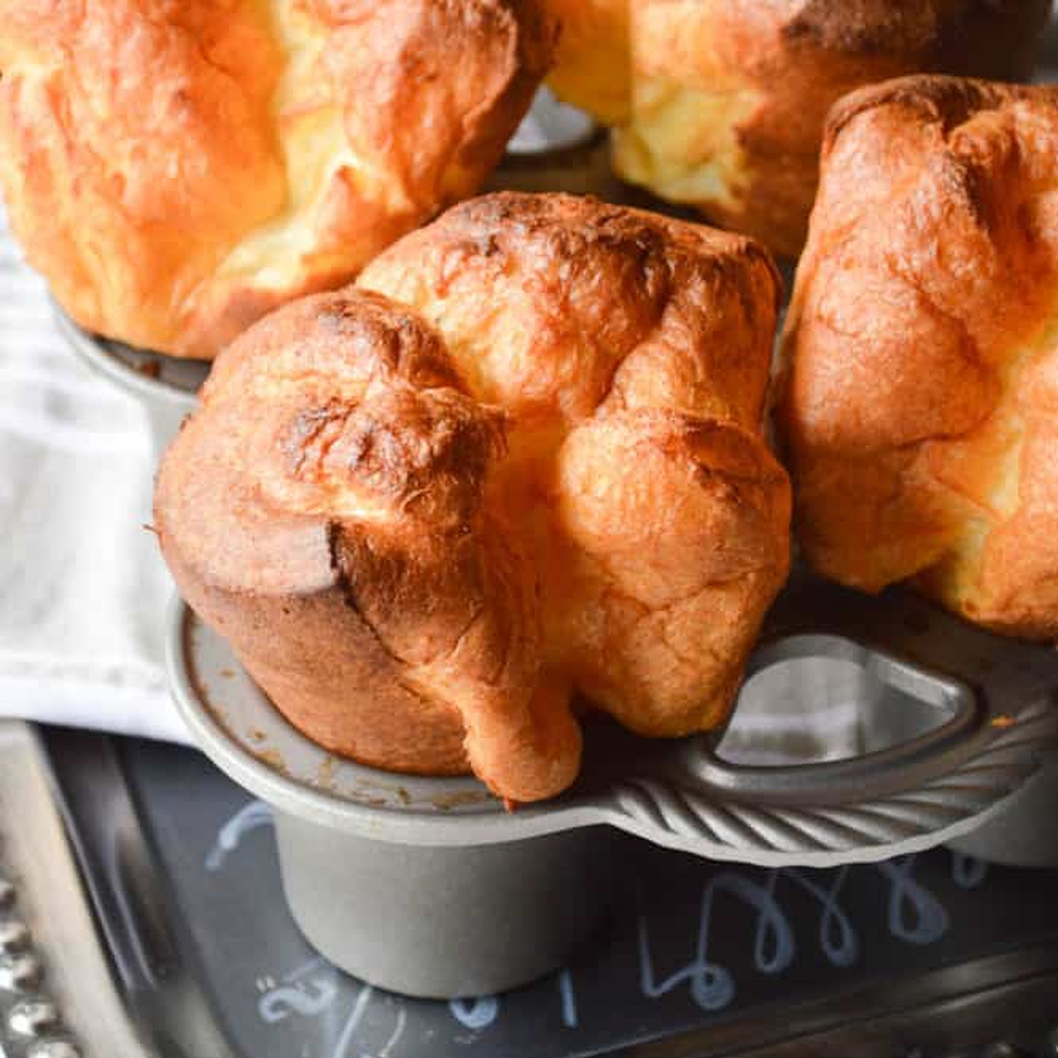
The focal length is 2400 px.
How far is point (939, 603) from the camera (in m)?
0.439
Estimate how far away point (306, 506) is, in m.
0.384
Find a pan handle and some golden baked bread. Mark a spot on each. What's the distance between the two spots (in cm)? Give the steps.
Pan handle: pixel (850, 769), depth ≈ 40.6 cm
Golden baked bread: pixel (493, 489), depth ≈ 39.4 cm
Offset across the image ≈ 7.7 cm
Depth offset = 40.6 - 39.4 = 1.2 cm
Total distance = sqrt(offset across the image^2 + depth offset^2) = sqrt(7.7^2 + 1.2^2) = 7.8 cm
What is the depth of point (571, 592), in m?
0.404
